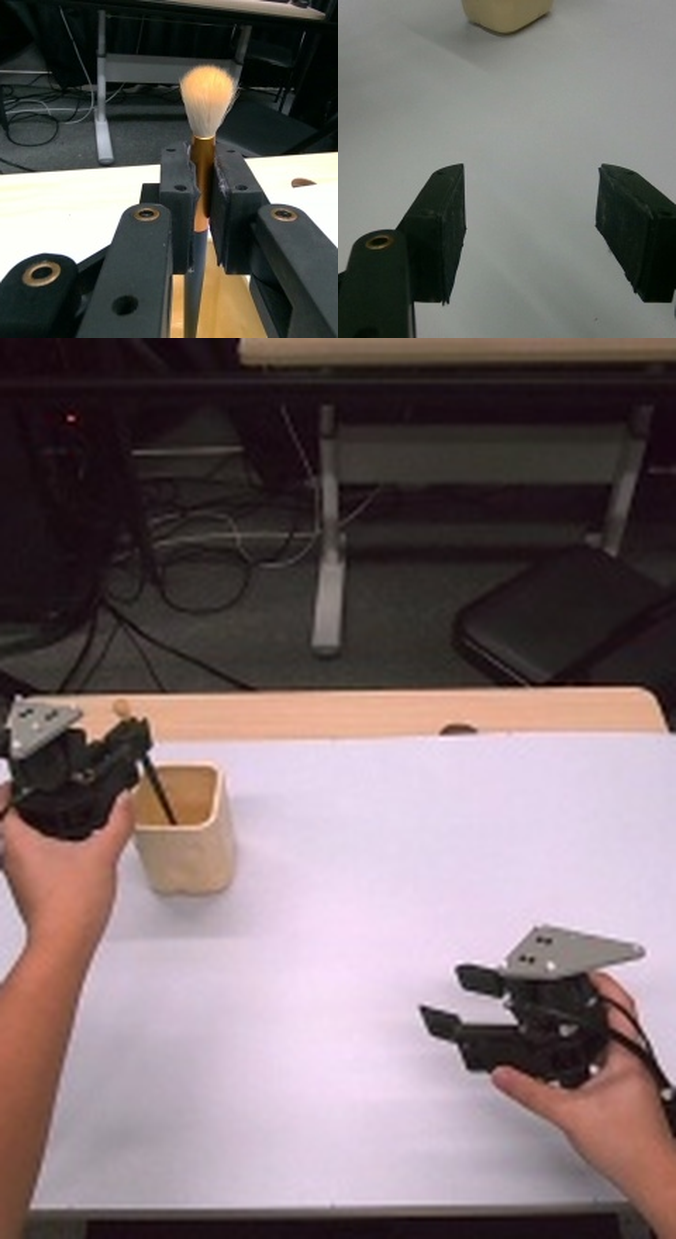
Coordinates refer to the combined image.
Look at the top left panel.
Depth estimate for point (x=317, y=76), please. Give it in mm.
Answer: roughly 1134mm
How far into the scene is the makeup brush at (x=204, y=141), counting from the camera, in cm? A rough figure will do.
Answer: roughly 10cm
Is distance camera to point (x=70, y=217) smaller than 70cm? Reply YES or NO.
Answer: YES
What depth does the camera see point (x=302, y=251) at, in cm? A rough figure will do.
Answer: roughly 6cm
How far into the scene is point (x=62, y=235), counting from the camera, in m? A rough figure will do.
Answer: roughly 0.31m
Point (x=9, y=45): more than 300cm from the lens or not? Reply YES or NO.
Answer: NO
